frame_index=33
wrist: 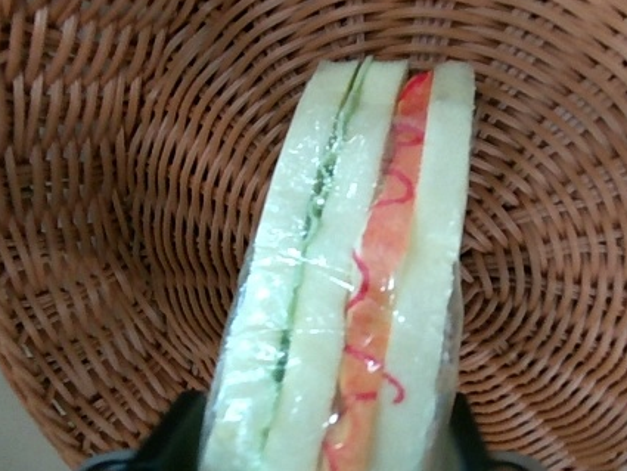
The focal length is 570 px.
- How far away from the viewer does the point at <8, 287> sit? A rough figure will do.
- It's 203 mm away.
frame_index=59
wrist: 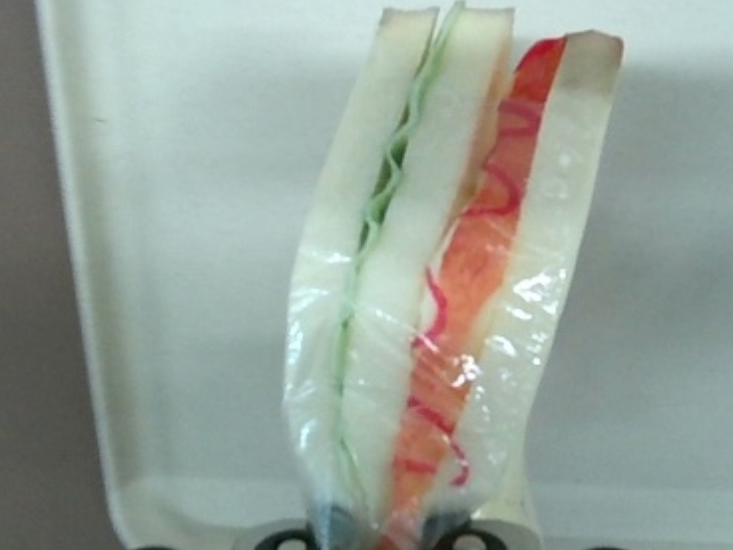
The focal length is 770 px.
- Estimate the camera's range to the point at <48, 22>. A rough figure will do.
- Somewhere near 223 mm.
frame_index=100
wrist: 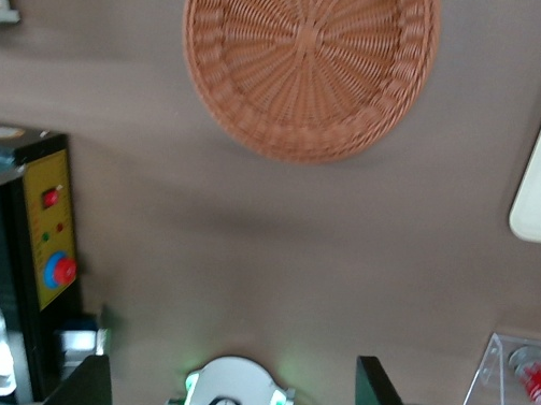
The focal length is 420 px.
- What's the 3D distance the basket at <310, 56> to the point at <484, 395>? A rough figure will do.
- It's about 617 mm.
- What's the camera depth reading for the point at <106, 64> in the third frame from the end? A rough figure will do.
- It's about 186 mm away.
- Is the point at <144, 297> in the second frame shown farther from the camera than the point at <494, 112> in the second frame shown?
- yes
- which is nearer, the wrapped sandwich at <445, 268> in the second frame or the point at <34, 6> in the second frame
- The wrapped sandwich at <445, 268> in the second frame is closest.
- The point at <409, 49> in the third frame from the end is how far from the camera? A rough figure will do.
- 171 mm or so.
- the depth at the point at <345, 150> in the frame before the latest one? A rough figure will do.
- It's roughly 130 mm from the lens.
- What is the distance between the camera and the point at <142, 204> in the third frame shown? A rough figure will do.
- The depth is 658 mm.
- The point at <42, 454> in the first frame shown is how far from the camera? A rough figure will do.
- It's about 313 mm away.
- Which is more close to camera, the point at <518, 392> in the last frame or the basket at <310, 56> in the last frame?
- I'd say the basket at <310, 56> in the last frame.
